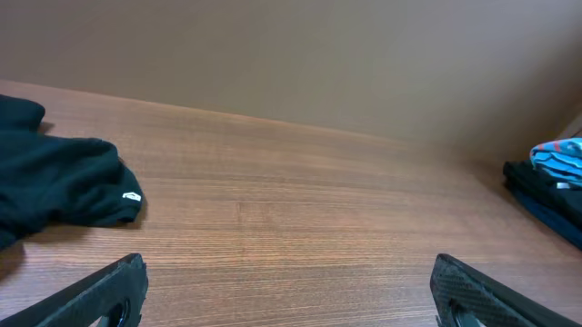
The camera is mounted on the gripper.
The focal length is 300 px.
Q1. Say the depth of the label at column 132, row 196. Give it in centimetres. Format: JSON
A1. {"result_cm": 31.2}

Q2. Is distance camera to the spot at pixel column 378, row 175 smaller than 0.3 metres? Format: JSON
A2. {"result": false}

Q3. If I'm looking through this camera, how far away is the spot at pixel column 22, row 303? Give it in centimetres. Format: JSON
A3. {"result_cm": 21.6}

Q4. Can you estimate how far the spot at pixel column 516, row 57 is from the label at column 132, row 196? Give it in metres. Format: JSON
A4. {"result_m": 0.838}

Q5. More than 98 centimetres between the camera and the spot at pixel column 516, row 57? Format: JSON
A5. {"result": false}

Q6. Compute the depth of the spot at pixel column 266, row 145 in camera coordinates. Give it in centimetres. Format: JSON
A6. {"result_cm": 52.7}

